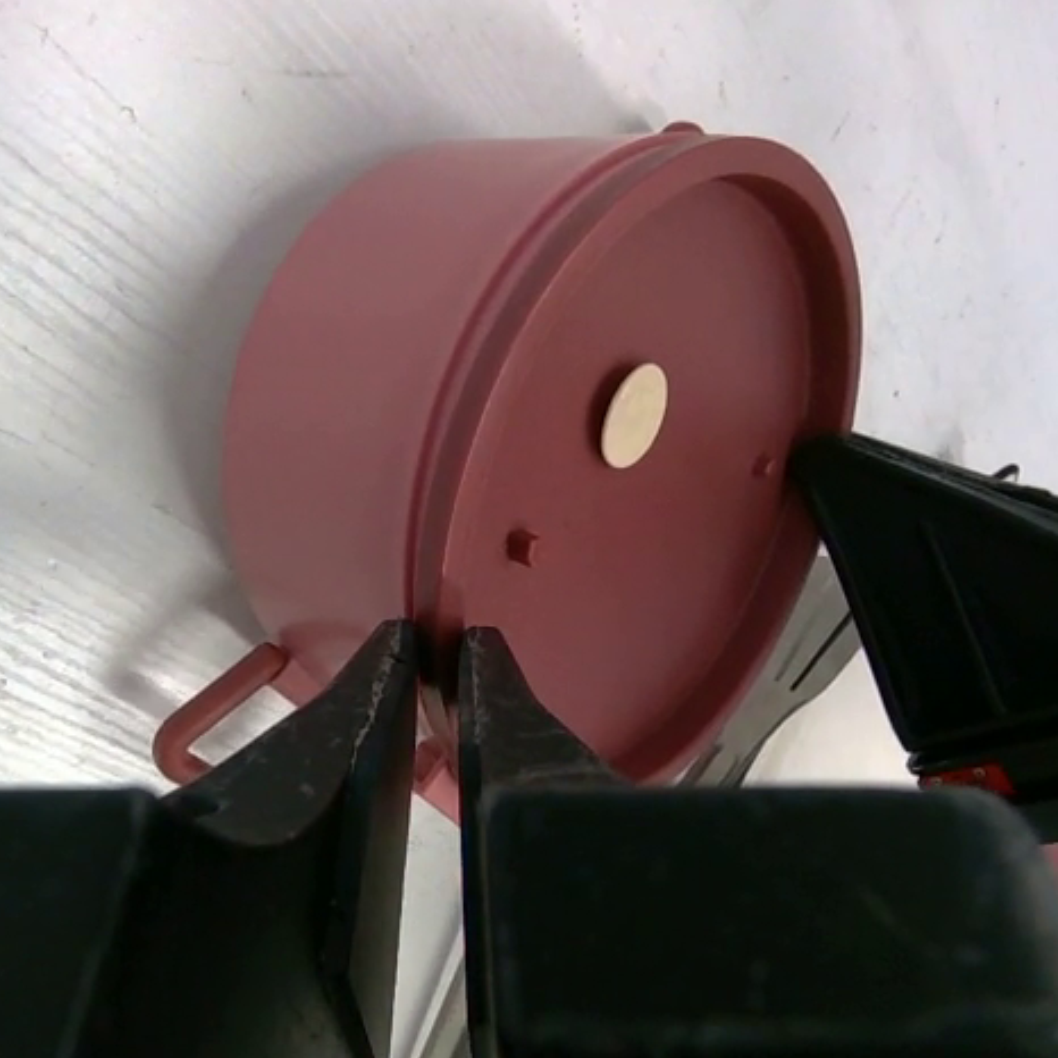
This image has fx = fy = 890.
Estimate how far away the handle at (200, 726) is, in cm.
19.3
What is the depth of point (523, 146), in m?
0.176
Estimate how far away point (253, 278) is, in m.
0.199
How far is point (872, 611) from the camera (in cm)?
22.5
